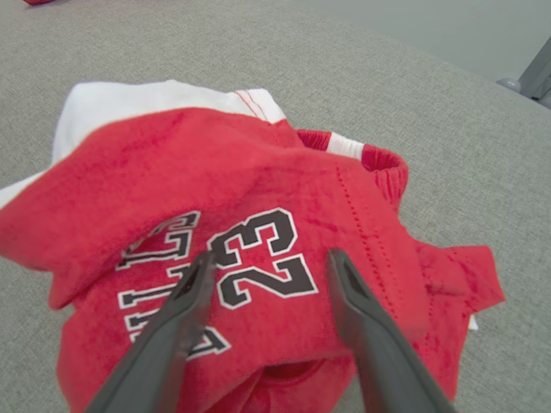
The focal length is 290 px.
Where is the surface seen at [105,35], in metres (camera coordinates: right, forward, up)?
(-0.154, 0.269, 0.154)

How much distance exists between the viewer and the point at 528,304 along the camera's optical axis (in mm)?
141

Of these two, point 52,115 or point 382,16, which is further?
point 382,16

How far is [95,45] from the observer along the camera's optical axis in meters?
0.260

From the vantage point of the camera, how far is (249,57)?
25.1cm

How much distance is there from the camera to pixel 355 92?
22.9 cm

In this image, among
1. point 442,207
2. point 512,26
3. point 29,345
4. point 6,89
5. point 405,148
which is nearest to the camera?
point 29,345

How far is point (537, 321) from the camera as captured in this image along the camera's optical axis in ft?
0.447

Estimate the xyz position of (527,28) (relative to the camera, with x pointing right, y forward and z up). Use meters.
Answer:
(0.359, 0.430, 0.254)

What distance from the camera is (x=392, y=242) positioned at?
10.5 cm

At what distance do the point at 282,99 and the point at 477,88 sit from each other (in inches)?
6.63

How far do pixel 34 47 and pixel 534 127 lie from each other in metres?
0.425

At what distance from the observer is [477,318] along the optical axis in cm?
13.6

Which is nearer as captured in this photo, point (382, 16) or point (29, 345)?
point (29, 345)

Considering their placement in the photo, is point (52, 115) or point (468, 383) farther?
point (52, 115)

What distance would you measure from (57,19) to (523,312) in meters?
0.439

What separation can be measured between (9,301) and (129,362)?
0.137m

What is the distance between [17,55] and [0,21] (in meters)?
0.094

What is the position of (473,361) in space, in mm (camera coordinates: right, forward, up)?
(89, 125, -69)

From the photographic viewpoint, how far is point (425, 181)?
0.182 meters

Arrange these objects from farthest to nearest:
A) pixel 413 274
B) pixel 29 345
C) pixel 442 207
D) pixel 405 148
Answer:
pixel 405 148 > pixel 442 207 > pixel 29 345 > pixel 413 274

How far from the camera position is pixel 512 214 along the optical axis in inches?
6.76

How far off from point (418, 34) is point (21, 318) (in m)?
0.646
